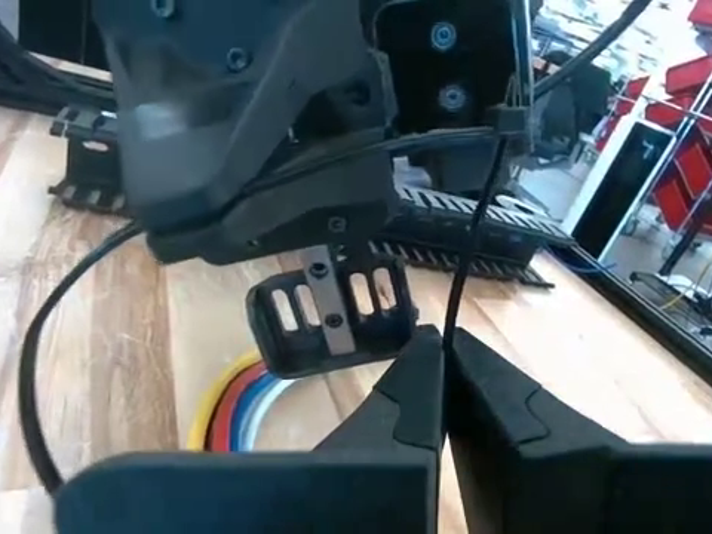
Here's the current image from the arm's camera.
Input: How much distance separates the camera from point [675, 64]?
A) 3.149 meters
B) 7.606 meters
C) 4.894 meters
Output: A)
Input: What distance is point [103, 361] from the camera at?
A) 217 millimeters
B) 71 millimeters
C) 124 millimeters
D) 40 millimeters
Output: A)
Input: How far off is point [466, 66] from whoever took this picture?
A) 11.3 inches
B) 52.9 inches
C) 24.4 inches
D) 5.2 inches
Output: D)
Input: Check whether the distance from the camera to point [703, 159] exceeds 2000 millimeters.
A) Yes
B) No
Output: A)
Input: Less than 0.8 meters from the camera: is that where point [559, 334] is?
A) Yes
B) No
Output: A)
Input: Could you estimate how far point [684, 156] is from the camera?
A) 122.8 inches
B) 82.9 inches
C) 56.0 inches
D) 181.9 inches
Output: A)
